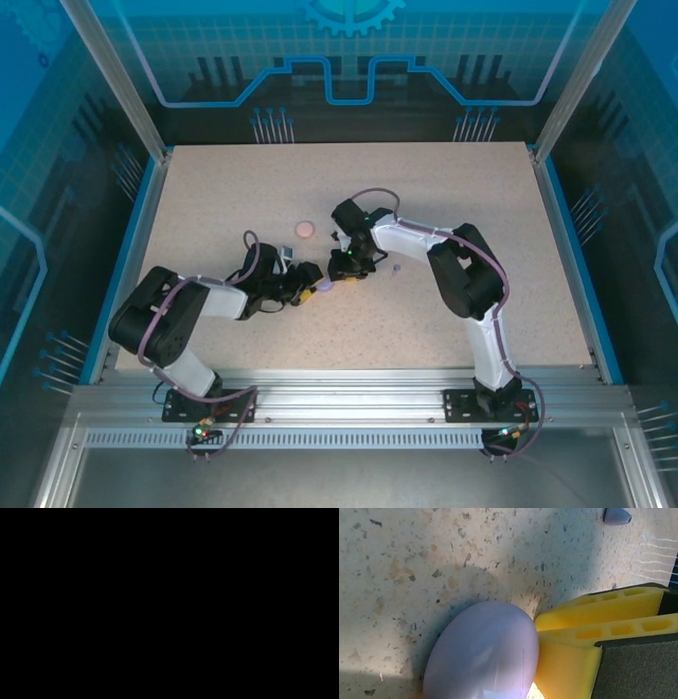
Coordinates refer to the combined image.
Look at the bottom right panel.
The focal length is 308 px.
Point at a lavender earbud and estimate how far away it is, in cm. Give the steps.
Location: (617, 513)
Edge pixels: (604, 513), (628, 513)
Apparent span = 628 - 604 = 24 px
Actual span ≈ 1.5 cm
Depth = focal length · actual span / apparent span = 308 · 1.5 / 24 = 19.2 cm
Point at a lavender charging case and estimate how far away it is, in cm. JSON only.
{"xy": [481, 670], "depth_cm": 8.9}
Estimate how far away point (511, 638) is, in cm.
9.9
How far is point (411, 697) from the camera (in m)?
0.095
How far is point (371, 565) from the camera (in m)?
0.073
